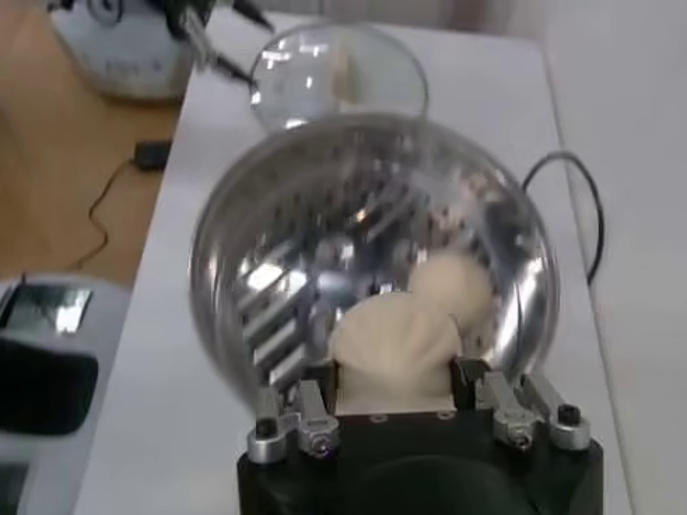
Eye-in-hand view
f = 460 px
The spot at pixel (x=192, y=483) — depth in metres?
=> 0.487 m
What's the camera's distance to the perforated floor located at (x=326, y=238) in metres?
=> 0.459 m
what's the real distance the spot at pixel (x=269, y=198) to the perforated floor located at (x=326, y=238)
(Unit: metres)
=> 0.071 m
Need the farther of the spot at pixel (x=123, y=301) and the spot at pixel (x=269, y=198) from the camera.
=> the spot at pixel (x=123, y=301)
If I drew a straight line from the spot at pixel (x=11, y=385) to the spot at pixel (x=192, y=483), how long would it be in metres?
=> 0.574 m
